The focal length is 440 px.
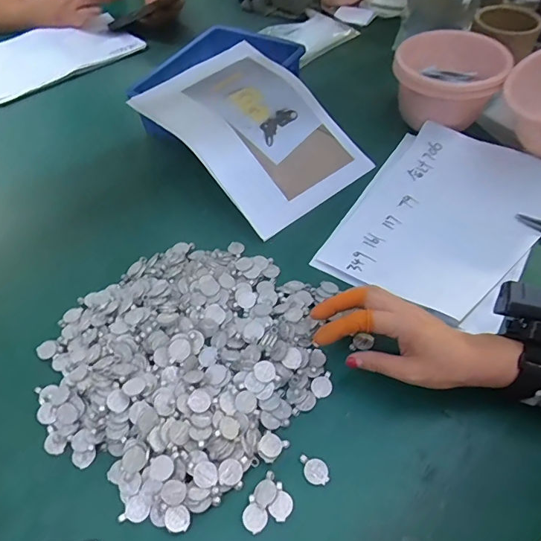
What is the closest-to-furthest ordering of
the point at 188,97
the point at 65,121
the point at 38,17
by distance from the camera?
1. the point at 188,97
2. the point at 65,121
3. the point at 38,17

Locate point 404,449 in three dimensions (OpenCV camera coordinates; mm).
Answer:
(118, 159, 385)

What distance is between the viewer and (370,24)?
914 mm

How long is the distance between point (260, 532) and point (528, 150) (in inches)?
22.83

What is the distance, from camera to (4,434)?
40.0 cm

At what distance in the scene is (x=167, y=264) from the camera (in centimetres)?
50.3

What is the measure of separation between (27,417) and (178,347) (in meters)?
0.156

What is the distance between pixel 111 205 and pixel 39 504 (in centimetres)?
39.3

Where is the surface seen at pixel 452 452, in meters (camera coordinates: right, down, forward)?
(0.158, 0.159, 0.381)

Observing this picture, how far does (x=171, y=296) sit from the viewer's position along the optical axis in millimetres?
457

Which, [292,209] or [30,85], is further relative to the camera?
[30,85]

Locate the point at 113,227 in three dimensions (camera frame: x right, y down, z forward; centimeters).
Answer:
(-21.4, -5.9, 58.9)

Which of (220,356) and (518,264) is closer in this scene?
(220,356)

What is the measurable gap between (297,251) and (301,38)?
18.88 inches

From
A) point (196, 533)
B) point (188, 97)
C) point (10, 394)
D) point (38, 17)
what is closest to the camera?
point (196, 533)

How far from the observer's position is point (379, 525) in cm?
34.5

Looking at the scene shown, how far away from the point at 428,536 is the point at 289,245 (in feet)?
1.063

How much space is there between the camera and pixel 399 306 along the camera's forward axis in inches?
15.52

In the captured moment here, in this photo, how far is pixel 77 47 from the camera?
2.783ft

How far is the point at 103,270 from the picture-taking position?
0.534m

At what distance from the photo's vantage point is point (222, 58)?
2.175 ft

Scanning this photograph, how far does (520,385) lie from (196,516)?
0.967 feet

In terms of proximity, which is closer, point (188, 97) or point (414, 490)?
point (414, 490)
